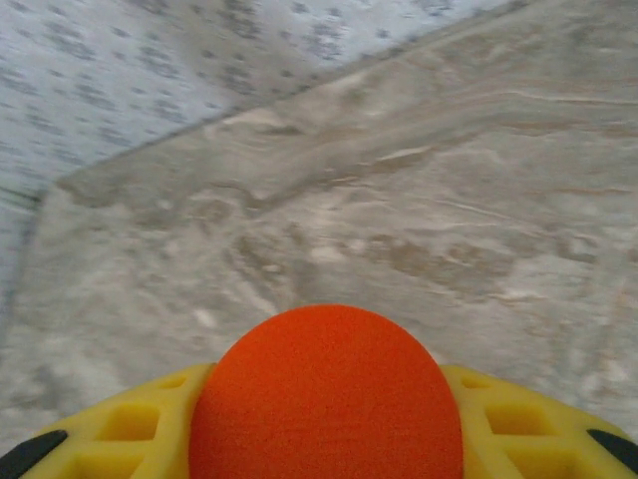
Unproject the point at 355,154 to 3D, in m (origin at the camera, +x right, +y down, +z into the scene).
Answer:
(0.034, -0.084, 0.383)

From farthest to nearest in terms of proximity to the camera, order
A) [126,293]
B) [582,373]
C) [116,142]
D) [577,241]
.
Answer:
[116,142], [126,293], [577,241], [582,373]

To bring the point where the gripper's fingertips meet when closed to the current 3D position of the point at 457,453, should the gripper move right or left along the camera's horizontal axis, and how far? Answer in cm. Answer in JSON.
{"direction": "right", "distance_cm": 2.0}

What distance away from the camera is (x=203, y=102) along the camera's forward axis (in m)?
0.49

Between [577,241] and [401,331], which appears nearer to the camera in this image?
[401,331]

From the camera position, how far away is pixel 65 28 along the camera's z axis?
1.274 ft

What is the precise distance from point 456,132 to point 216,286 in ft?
0.93

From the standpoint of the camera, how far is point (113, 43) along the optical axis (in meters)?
0.41

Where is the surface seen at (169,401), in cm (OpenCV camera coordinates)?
(-2.8, 3.1, 7.3)

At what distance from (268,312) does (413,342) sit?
312 millimetres

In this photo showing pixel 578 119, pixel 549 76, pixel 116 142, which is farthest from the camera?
pixel 116 142

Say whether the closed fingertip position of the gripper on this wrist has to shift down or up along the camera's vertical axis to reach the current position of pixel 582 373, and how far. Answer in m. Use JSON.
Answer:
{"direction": "down", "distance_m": 0.050}

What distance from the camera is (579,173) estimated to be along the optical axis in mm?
280

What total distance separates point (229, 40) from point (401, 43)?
17.7 cm

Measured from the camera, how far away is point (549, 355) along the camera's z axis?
0.841 feet

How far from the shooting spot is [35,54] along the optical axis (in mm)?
419

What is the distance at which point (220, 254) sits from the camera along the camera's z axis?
43.4cm

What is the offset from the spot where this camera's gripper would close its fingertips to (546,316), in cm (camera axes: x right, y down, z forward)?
(15.4, 1.7, 17.0)

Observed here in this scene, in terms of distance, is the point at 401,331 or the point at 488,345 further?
the point at 488,345

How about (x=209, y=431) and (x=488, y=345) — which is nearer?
(x=209, y=431)

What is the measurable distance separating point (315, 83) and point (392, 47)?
0.10m

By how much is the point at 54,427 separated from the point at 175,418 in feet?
0.06

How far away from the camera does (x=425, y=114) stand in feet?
1.17

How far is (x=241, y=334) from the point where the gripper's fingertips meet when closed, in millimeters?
310

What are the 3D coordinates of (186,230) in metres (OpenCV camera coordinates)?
(-0.162, -0.012, 0.473)

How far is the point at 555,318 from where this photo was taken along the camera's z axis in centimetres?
26.1

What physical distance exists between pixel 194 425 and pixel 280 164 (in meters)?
0.38
